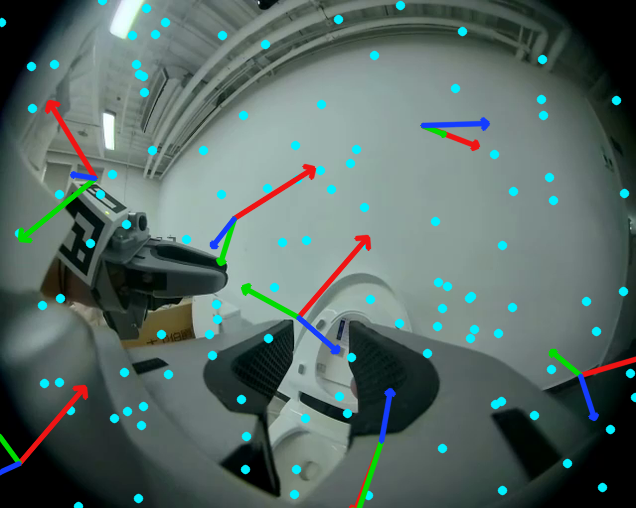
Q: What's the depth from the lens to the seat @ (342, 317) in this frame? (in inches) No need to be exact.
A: Its depth is about 22 inches.
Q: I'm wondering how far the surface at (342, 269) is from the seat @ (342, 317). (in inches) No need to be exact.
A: 8 inches
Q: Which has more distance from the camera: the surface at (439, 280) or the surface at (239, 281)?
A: The surface at (239, 281) is more distant.
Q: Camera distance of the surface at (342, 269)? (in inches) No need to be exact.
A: Looks like 25 inches.
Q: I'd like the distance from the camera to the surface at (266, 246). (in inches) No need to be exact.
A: Approximately 32 inches.
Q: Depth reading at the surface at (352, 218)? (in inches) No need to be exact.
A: I'd say 24 inches.
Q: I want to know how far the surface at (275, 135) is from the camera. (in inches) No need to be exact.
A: It's about 32 inches away.
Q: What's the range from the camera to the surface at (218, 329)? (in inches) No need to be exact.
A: The depth is 26 inches.
